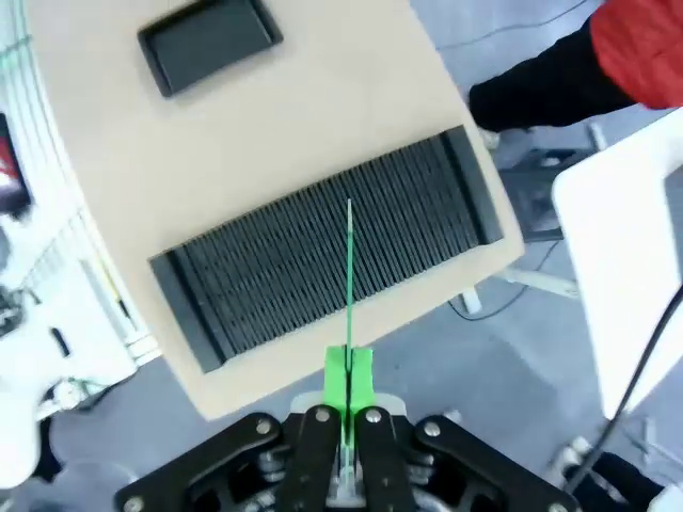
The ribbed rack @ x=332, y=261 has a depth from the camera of 53.5 centimetres.
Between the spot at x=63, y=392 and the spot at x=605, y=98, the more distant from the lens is the spot at x=605, y=98.
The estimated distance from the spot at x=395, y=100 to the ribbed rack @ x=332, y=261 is 26.2 centimetres.
